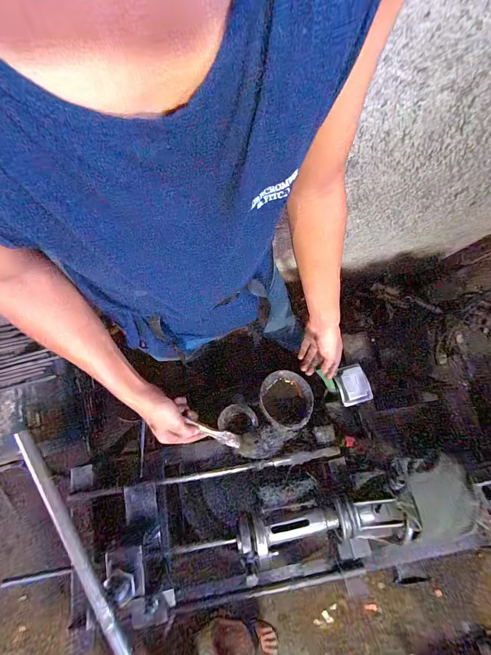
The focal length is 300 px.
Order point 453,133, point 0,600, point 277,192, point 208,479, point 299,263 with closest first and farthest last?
point 277,192, point 299,263, point 208,479, point 453,133, point 0,600

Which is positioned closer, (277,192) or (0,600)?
(277,192)

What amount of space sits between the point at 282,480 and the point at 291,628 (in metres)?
0.952

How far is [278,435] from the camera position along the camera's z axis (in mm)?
617

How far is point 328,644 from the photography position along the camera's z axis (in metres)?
1.058

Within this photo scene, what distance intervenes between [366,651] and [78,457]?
1194mm

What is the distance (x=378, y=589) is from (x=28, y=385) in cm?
145.6

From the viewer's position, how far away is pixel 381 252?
1240 millimetres

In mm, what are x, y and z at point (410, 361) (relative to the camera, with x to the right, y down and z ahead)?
(707, 147, 1286)

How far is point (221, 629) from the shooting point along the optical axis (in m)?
1.055

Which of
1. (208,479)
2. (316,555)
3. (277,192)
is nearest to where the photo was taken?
(277,192)

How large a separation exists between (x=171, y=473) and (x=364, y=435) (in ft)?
1.443

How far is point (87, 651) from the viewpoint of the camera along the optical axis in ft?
3.672

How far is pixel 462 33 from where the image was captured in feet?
1.698

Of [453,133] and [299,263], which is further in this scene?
[453,133]

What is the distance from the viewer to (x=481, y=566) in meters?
1.110

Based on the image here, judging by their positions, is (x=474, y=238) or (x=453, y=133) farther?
(x=474, y=238)

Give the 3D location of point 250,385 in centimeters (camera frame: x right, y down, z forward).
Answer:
(1.2, 13.1, 68.1)

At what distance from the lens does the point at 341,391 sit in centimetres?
69.0

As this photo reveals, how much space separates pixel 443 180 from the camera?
2.850ft

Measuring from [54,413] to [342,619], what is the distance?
124.6 cm

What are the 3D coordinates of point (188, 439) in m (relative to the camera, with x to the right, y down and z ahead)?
(-0.094, 0.187, 0.502)

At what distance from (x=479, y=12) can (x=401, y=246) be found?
80.3 centimetres
